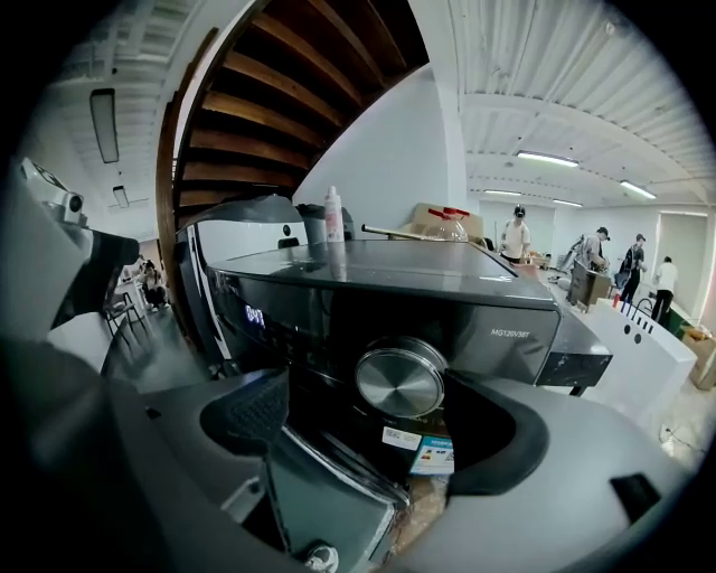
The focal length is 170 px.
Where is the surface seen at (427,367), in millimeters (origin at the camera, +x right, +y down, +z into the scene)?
(42, 49, 94)

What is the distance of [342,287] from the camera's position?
12.6 cm

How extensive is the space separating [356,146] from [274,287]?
5.919ft

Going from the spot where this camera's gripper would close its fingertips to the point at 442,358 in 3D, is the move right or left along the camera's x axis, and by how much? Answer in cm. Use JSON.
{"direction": "right", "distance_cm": 6.2}

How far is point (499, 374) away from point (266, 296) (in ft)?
0.726

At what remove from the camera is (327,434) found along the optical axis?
171mm

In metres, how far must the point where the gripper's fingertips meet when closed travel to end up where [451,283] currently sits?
0.093

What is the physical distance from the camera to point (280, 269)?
15.8cm

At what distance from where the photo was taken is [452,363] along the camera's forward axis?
0.101m

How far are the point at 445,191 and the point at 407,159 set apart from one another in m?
0.441

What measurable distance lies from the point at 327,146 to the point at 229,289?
75.38 inches

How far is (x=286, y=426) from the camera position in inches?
7.09

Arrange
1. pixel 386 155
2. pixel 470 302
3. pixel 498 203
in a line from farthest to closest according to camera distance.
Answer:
1. pixel 498 203
2. pixel 386 155
3. pixel 470 302

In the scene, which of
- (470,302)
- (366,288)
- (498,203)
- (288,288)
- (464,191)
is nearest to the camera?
(470,302)

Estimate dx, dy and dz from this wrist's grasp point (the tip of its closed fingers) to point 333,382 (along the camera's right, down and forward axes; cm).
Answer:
(-1.8, 3.9, 4.4)

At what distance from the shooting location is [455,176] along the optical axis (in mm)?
1364

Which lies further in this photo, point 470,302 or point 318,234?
point 318,234

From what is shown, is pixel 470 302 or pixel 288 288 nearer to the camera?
pixel 470 302

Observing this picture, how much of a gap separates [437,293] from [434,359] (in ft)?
0.140

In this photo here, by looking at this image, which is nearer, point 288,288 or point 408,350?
point 408,350

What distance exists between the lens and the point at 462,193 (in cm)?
164.0

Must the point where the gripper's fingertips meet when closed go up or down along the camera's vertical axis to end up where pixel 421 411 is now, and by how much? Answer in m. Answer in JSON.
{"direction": "down", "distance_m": 0.034}

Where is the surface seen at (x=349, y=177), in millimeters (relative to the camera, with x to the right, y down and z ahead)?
(-103, -1090, 1496)

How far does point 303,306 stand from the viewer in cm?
14.7

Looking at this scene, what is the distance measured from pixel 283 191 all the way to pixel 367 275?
7.032 feet

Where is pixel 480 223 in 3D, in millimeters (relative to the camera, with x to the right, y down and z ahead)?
(961, -515, 1136)

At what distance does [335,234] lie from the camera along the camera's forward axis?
2.087ft
